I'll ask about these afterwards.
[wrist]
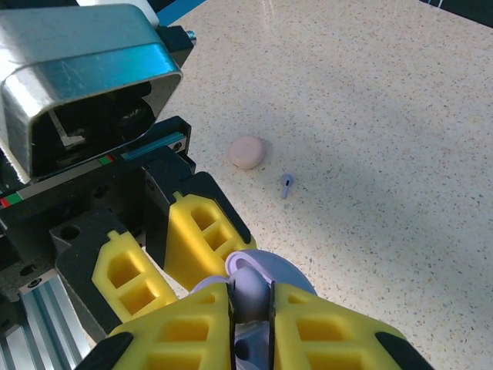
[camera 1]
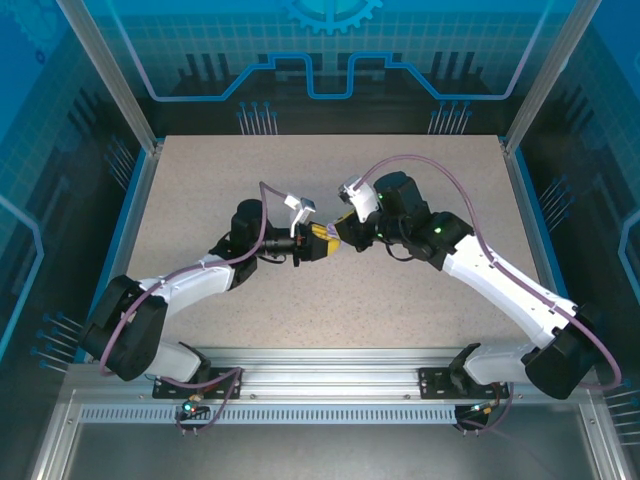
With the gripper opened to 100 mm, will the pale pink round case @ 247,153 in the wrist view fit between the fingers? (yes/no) Yes
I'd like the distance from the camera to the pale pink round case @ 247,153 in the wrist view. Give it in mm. 404 mm
